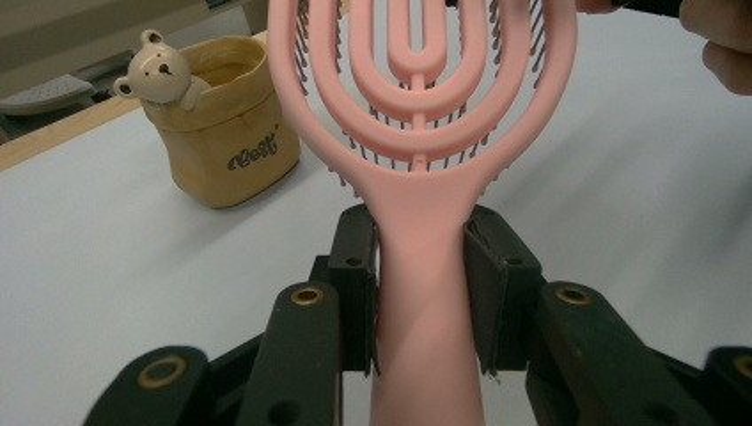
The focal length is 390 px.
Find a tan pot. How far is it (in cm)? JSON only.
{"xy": [231, 139], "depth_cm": 21.8}
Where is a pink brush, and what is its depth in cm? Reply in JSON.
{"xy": [415, 160], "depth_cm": 8.5}
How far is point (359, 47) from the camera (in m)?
0.09
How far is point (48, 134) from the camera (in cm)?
37.6
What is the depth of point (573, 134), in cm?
26.2
